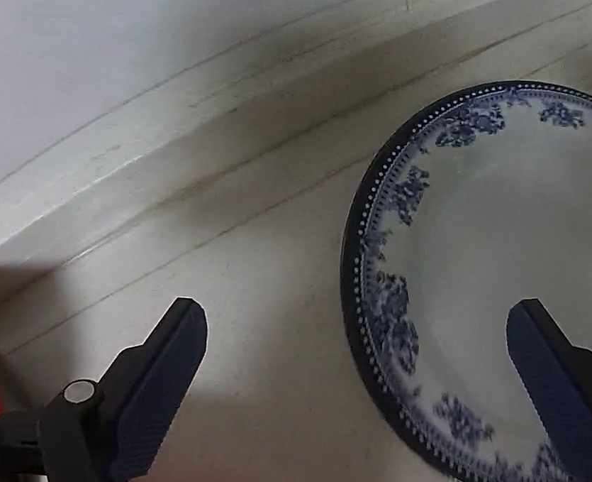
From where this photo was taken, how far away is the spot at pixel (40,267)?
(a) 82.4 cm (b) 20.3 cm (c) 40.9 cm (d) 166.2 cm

(b) 20.3 cm

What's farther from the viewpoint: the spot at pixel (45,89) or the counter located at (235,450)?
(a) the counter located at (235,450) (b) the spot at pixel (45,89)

(a) the counter located at (235,450)

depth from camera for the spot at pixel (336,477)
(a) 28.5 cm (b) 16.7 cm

(b) 16.7 cm

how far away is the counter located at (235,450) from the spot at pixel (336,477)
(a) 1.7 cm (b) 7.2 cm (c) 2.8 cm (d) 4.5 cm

(d) 4.5 cm

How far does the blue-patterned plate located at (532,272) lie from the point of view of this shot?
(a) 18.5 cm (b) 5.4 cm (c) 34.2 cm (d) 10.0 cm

(a) 18.5 cm

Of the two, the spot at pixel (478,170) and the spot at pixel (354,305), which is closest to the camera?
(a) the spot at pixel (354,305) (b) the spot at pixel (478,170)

(a) the spot at pixel (354,305)

